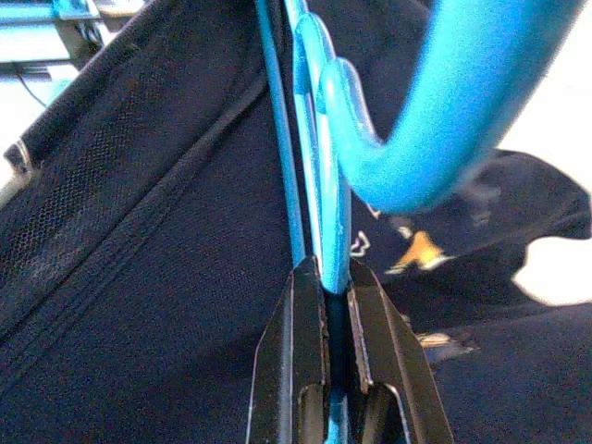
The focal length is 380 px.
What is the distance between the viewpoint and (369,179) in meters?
0.06

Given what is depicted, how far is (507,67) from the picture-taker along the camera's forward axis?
2.36 inches

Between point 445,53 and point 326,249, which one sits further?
point 326,249

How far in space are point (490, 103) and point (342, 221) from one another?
33mm

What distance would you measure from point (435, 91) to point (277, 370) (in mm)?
54

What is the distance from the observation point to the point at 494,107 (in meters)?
0.07

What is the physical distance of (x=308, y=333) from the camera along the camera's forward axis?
2.85 inches

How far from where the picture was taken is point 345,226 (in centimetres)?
7.4

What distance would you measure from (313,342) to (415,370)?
0.063 ft

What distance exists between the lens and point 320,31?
0.10 meters

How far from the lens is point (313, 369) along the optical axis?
66 mm

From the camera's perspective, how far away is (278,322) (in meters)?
0.08

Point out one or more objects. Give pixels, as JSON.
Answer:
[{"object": "blue hanger", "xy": [319, 139]}]

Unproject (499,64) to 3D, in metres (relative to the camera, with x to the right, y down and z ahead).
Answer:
(0.032, -0.024, 0.058)

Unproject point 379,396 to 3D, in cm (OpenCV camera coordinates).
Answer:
(1.4, 3.1, 6.5)
